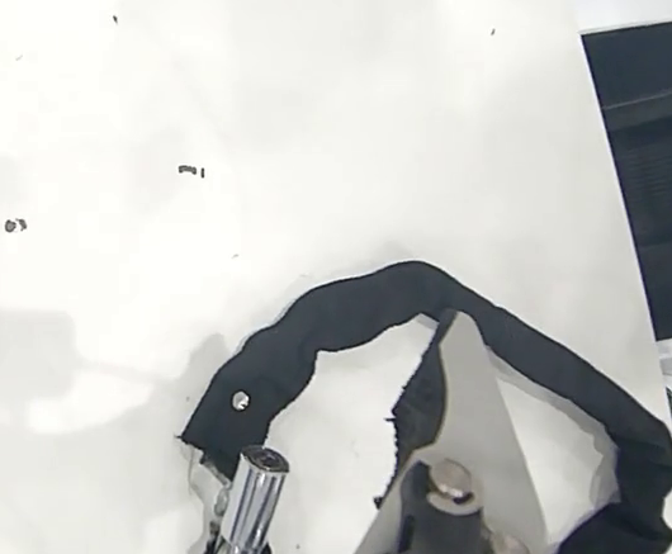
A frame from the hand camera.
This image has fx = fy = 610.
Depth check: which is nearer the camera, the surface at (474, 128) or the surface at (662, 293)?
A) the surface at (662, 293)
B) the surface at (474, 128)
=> B
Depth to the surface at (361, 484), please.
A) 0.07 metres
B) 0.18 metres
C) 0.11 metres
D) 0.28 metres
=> D
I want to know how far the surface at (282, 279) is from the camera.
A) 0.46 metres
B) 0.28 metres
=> B
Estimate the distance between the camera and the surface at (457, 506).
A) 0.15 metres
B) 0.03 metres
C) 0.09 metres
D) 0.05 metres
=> C
